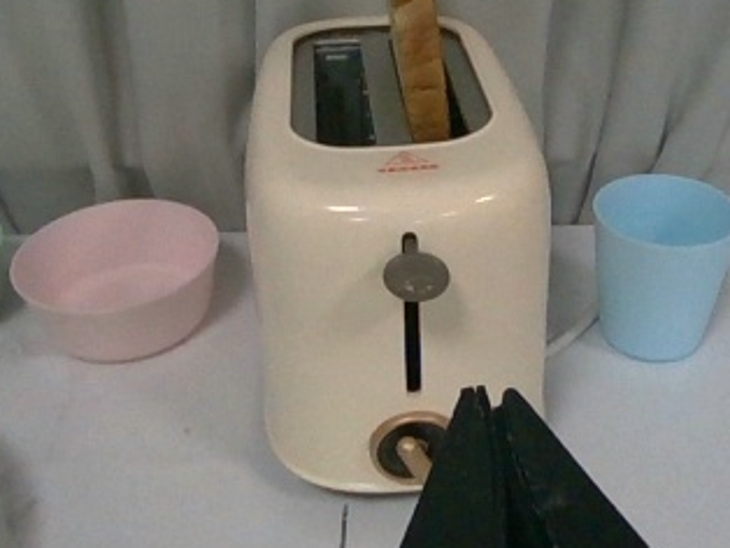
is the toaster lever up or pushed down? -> up, near the top of its slot
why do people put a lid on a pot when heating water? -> A lid traps heat and steam, so the water boils sooner.
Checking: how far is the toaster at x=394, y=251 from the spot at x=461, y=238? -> about 2.6 centimetres
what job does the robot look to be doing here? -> It seems to be working a toaster to make toast.
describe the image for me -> A cream toaster stands on a white surface between a pink bowl and a light blue cup, with a dark gripper in front and a grey curtain behind.
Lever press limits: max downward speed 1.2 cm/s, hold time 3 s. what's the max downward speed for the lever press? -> The max downward speed is 1.2 cm/s.
